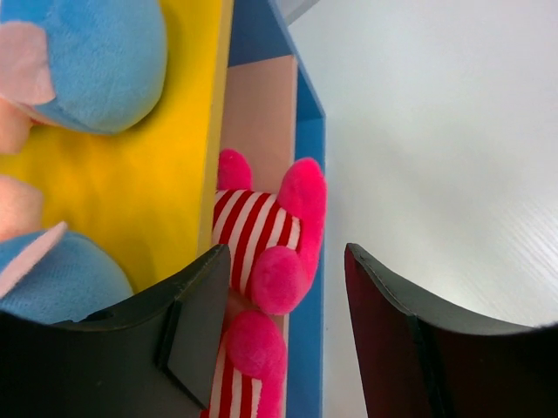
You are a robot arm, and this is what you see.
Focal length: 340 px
Q: In the camera image, which side of the plush doll @ (84, 61), right or left, is the one farther from the gripper?
A: left
Q: If the pink striped doll @ (272, 232) gets picked up only if it is not farther from the camera than the plush doll @ (84, 61), does the pink striped doll @ (272, 232) get picked up?
A: no
Q: If a flash went off at the camera, which object would its light reach last, the plush doll @ (84, 61) or the pink striped doll @ (272, 232)?
A: the pink striped doll
Q: To close the gap between the pink striped doll @ (272, 232) and the plush doll @ (84, 61) by moving only the pink striped doll @ (272, 232), which way should the arm slide it in the image, left or right?
A: left
Q: If the image is covered over from the top downward, is the pink striped doll @ (272, 232) hidden before the plush doll @ (84, 61)?
A: no
